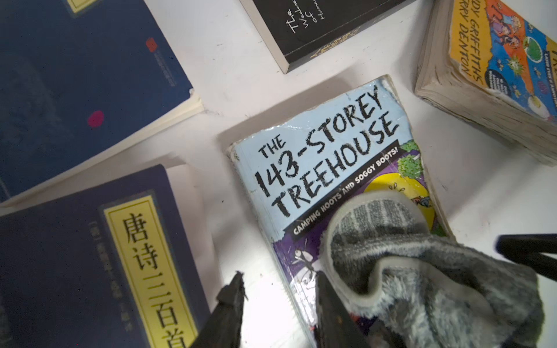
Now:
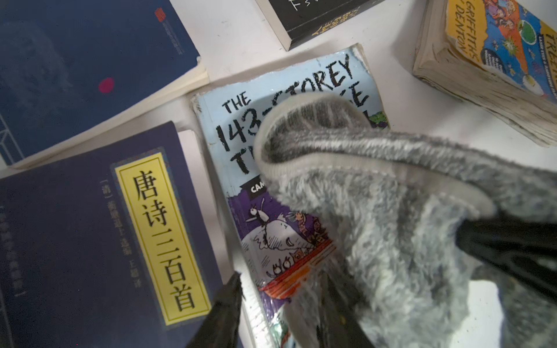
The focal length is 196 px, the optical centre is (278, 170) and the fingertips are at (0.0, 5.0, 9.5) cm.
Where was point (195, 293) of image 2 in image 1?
[187, 337]
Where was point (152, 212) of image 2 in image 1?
[143, 255]
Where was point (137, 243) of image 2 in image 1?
[128, 286]
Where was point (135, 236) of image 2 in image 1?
[125, 279]
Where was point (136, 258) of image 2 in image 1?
[127, 302]
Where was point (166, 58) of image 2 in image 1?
[158, 90]
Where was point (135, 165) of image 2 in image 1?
[125, 207]
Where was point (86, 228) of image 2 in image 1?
[75, 271]
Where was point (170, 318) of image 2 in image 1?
out of view
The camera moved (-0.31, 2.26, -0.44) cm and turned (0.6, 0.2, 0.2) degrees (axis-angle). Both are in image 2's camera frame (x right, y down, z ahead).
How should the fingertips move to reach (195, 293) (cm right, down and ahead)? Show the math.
In image 1: (187, 337)
Lens distortion: small
Corrected for the turn = (187, 337) rotated by (-0.6, -0.2, -0.2) degrees = (186, 341)
Parallax in y = 341 - 293 = 48 px
Pixels from centre = 341 - 170 = 171 px
Depth = (focal length * move down - pixels from centre * move ahead) / parallax = (196 * 2.26 - 171 * (-0.44)) / 48 = (442.96 - (-75.24)) / 48 = 518.2 / 48 = 10.8 cm
Right of the camera ~ -4.6 cm
Down from the camera ~ 6.4 cm
From the fingertips = (right, down, depth) - fingertips = (-4.6, 6.4, 10.8) - (0.0, 5.0, 9.5) = (-4.6, 1.4, 1.3) cm
Is that point where the fingertips would close? maybe
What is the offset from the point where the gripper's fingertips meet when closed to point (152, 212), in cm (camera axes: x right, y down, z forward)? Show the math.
In image 1: (143, 255)
Lens distortion: small
Corrected for the turn = (143, 255) rotated by (-0.6, -0.2, -0.2) degrees = (142, 258)
Parallax in y = 258 - 212 = 46 px
Pixels from centre = 258 - 170 = 88 px
Depth = (focal length * move down - pixels from centre * move ahead) / parallax = (196 * 2.26 - 88 * (-0.44)) / 46 = (442.96 - (-38.72)) / 46 = 481.68 / 46 = 10.5 cm
Right of the camera ~ -6.8 cm
Down from the camera ~ 2.1 cm
From the fingertips = (right, down, depth) - fingertips = (-6.8, 2.1, 10.5) - (0.0, 5.0, 9.5) = (-6.8, -2.9, 1.0) cm
Is that point where the fingertips would close? no
